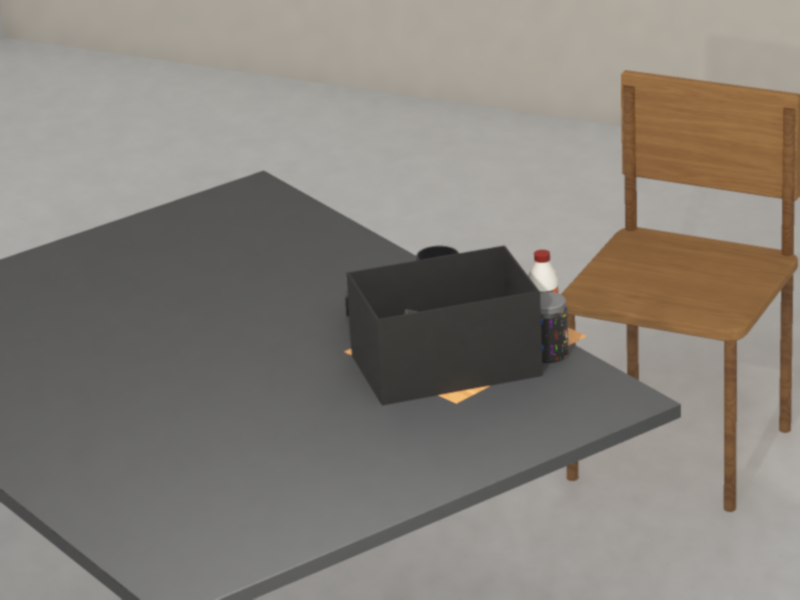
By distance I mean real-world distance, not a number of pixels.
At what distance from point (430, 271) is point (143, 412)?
0.581 meters

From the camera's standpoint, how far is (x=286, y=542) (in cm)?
485.3

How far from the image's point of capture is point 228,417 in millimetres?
5235

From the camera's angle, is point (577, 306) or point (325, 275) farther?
point (577, 306)

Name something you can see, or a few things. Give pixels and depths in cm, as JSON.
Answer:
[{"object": "jar", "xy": [554, 327], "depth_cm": 531.9}]

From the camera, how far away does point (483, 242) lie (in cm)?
790.1

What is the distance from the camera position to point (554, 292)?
210.86 inches

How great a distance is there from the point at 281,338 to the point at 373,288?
232mm

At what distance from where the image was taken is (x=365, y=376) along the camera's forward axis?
5.334m

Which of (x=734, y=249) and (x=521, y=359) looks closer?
(x=521, y=359)

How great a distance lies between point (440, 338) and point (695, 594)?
136.4 centimetres

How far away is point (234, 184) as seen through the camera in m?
6.108

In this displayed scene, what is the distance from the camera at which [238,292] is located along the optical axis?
223.16 inches

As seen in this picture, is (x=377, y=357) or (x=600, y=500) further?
(x=600, y=500)

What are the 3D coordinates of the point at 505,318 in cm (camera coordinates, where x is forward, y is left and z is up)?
(524.1, -18.6, -3.3)

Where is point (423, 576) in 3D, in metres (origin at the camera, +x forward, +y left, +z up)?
(6.446, -0.051, -0.601)

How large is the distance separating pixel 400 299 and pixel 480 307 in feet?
0.736

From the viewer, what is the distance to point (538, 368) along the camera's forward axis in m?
5.306
